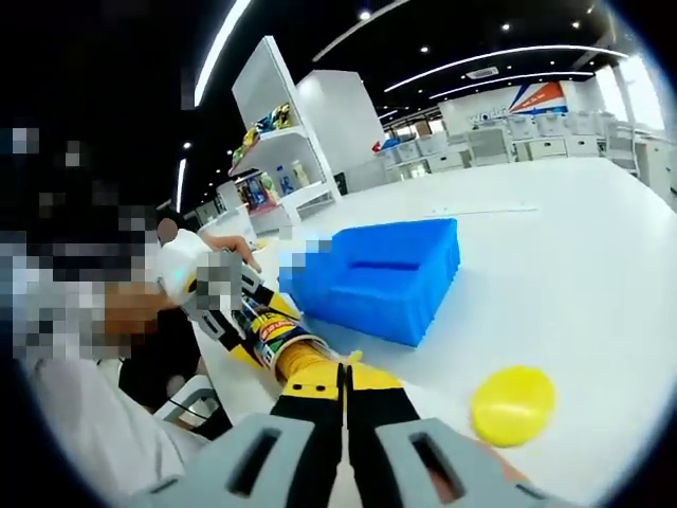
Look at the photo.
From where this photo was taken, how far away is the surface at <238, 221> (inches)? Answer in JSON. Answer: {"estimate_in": 41.7}
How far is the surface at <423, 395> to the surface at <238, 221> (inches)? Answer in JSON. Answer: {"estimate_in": 45.3}
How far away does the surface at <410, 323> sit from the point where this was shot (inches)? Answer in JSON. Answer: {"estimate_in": 7.6}
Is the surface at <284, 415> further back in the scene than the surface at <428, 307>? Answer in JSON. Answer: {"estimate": false}
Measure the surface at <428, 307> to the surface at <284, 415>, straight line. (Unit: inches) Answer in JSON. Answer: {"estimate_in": 7.6}
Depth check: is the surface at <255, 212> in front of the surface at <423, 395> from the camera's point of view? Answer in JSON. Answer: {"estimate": false}
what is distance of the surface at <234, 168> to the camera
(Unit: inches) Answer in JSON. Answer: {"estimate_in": 51.5}
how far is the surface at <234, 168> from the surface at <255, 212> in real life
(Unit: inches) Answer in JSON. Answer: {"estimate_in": 16.7}
